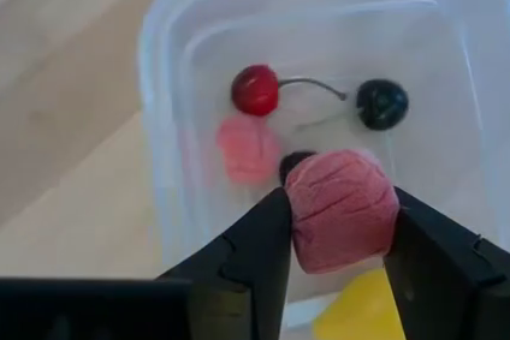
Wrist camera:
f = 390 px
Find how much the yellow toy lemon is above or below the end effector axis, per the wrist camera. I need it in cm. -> Down: 10.2 cm
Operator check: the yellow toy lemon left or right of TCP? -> Right
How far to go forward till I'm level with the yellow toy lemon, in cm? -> Approximately 5.7 cm
